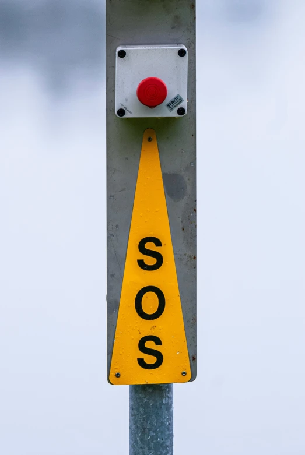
**How far is the gray metal post located at (151, 420) from where the picture was taken?
A) 110.7 cm
B) 63.2 cm**
A) 110.7 cm

**From the camera's point of view, is the red button located at (151, 92) more than 200 cm away?
A) No
B) Yes**
A) No

**How far is the surface at (148, 92) from me, looking through this camera?
A) 223.9 cm
B) 105.2 cm
C) 476.1 cm
D) 1012.7 cm**
B) 105.2 cm

